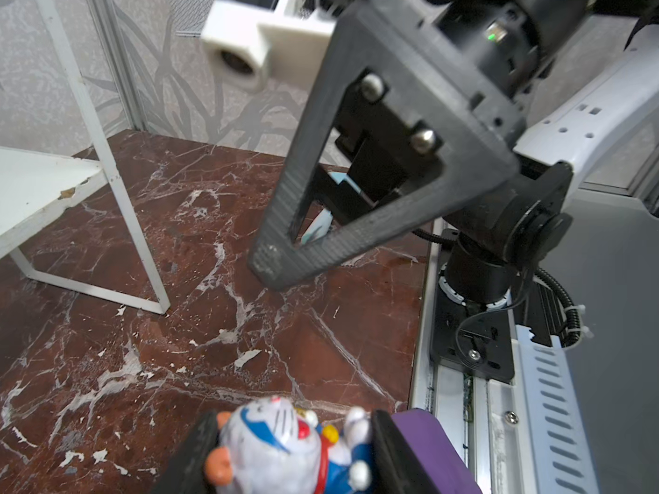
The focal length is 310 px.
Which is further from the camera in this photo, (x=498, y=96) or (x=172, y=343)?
(x=172, y=343)

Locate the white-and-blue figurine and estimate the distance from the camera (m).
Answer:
[276,461], 0.073 m

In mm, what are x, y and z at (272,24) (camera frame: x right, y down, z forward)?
(-26, -94, 141)

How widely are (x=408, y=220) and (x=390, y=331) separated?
0.839 feet

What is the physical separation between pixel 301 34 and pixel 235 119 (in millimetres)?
622

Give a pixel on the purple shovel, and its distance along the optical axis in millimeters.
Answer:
(436, 461), 234 millimeters

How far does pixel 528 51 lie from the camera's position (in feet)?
0.497

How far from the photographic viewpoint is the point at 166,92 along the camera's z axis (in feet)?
2.325

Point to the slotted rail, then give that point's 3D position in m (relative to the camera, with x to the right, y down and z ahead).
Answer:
[538, 408], at (0.174, 0.128, 0.284)

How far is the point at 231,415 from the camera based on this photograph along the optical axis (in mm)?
84

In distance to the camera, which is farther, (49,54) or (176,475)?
(49,54)

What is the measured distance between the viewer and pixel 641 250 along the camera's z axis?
0.449m

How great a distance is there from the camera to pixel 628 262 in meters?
0.431

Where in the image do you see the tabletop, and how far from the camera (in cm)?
(189, 359), 29.4 cm

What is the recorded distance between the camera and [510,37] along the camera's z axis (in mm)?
146

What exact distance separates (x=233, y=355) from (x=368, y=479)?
0.246 metres

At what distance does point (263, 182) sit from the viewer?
21.67 inches

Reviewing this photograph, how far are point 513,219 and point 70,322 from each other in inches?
17.12

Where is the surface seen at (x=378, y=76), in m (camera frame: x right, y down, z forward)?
(0.014, -0.047, 0.096)

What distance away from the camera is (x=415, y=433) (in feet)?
0.827

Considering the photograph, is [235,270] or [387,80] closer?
[387,80]
